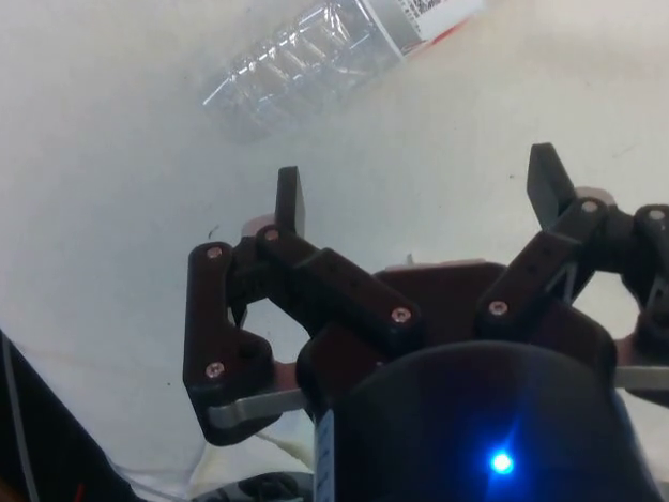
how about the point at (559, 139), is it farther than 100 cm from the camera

nope

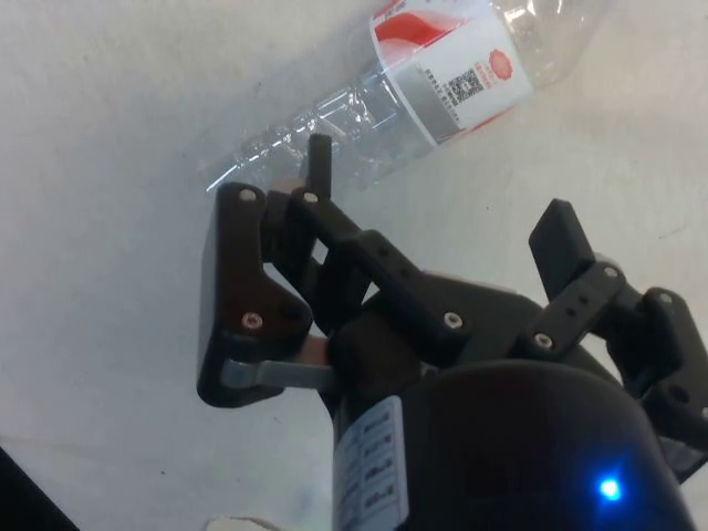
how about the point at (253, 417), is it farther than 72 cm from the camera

nope

